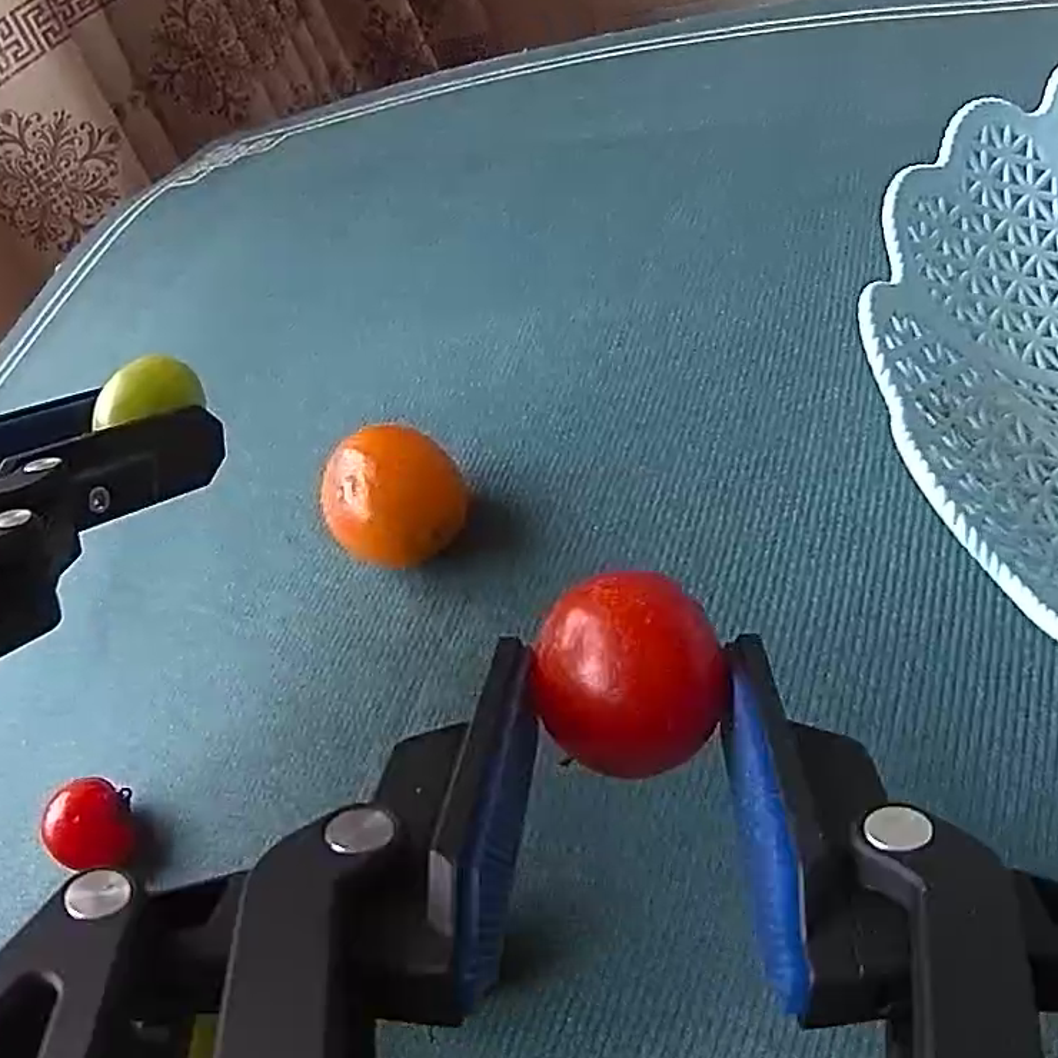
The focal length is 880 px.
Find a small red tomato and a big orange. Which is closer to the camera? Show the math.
Small red tomato: at (632, 679), depth ≈ 10.6 cm
Big orange: at (393, 498), depth ≈ 21.5 cm
Depths: 10.6 < 21.5
Answer: small red tomato
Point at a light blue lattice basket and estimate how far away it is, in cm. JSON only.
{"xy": [1021, 376], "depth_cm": 19.0}
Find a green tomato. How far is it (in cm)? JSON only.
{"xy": [155, 382], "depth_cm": 17.5}
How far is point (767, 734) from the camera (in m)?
0.093
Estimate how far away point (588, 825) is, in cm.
17.0
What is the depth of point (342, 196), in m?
0.421
